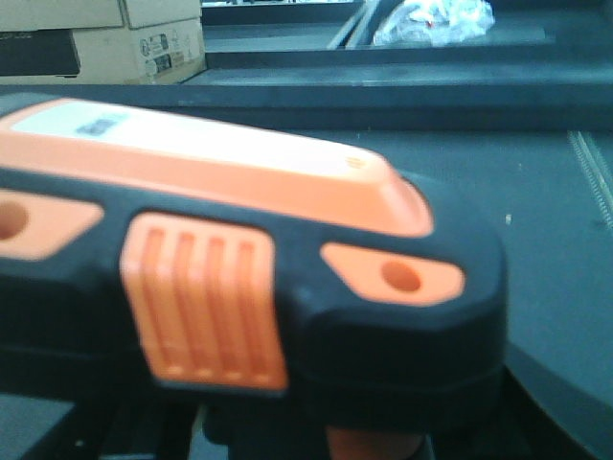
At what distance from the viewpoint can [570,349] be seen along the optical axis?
389mm

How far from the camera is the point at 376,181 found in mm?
79

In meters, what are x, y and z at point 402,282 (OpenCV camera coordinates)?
(0.014, 0.009, 0.067)

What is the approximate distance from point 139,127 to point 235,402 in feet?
0.164

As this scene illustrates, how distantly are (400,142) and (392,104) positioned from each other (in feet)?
0.190

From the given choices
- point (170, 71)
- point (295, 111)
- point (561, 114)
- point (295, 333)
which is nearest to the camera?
point (295, 333)

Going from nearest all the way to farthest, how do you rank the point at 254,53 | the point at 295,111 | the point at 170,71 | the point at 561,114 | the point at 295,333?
the point at 295,333 < the point at 561,114 < the point at 295,111 < the point at 170,71 < the point at 254,53

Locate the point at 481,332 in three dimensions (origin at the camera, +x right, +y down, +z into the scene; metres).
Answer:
(0.024, 0.016, 0.063)

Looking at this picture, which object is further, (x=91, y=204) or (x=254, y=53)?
(x=254, y=53)

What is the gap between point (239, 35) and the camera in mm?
1611

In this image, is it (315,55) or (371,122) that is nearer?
(371,122)

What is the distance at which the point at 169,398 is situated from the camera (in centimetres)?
7.0

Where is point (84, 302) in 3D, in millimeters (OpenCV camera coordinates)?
(-28, 11, 61)

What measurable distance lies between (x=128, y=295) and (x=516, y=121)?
0.713 metres

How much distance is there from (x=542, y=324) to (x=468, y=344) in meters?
0.401

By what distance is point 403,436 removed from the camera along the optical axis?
7.9 cm

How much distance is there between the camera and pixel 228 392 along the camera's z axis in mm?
70

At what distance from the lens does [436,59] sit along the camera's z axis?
0.905 meters

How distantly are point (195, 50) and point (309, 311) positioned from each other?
104.2 centimetres

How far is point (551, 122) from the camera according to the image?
2.195ft

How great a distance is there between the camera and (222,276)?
2.46 inches

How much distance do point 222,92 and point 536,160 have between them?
1.563ft

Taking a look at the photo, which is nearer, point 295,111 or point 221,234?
point 221,234
